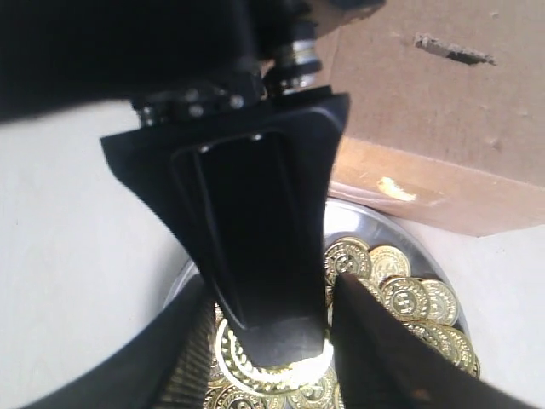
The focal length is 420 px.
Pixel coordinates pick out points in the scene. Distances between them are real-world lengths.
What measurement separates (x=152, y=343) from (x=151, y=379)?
0.013m

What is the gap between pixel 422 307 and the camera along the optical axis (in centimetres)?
28.5

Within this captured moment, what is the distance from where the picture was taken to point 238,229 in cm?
8.6

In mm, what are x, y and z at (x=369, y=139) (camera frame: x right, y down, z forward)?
(48, -24, 207)

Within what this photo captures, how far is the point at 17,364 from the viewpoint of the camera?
256mm

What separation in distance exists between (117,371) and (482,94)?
22.1cm

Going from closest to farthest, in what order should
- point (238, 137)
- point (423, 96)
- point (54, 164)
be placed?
1. point (238, 137)
2. point (423, 96)
3. point (54, 164)

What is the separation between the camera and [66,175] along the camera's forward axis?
29.2 cm

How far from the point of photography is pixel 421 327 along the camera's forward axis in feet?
0.915

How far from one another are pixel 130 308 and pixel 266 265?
0.210m

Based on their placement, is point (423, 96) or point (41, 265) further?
point (41, 265)

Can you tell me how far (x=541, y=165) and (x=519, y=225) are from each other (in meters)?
0.064

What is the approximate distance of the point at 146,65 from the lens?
2.46 inches

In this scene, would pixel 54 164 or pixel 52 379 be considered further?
pixel 54 164

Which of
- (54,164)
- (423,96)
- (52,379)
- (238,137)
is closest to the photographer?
(238,137)

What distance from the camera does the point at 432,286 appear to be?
0.288 m

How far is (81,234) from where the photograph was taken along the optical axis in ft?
0.925

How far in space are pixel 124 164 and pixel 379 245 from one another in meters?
0.251

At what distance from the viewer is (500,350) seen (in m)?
0.293

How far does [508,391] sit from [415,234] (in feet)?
0.391

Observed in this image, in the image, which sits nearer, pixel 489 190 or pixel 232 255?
pixel 232 255

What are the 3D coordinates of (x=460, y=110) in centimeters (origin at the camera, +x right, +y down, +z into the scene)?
(9.8, -4.0, 21.9)

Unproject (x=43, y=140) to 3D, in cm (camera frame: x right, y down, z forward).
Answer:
(-15.9, -3.3, 29.6)
